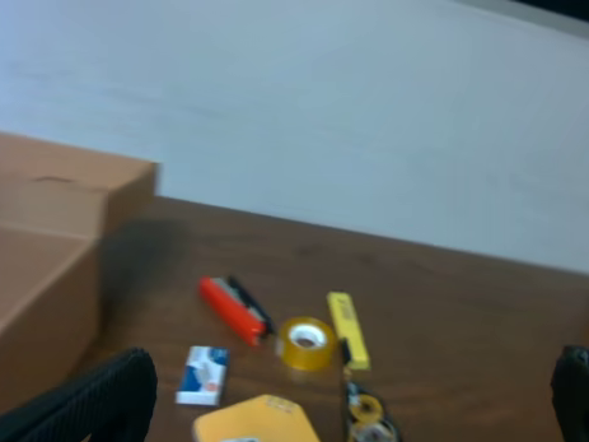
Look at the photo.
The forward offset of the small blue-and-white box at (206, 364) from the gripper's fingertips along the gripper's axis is 19.9 cm.
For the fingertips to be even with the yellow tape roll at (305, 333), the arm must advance 26.5 cm.
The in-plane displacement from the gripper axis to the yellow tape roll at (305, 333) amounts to 4.5 cm left and 20.0 cm down.
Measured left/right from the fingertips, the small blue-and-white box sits 12.3 cm left.
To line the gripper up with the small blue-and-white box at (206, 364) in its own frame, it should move 12.3 cm left and 18.2 cm down.
